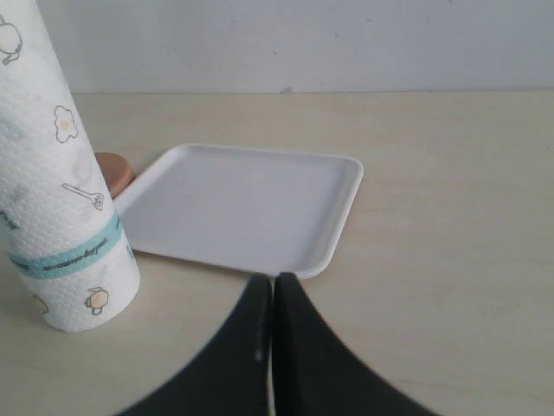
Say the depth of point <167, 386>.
66 millimeters

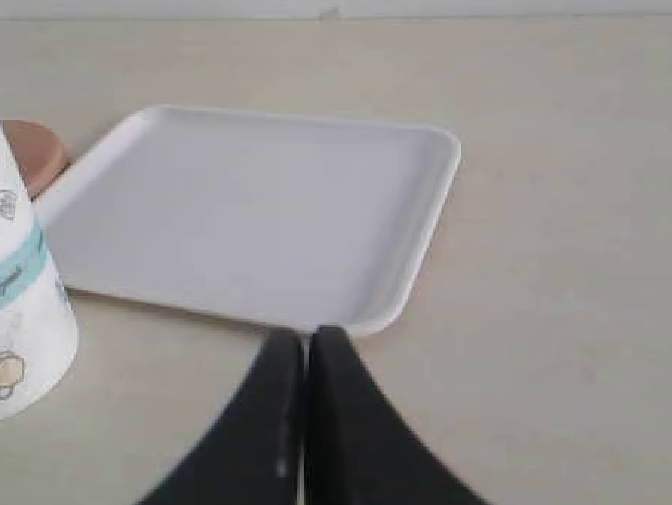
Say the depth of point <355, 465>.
80 millimeters

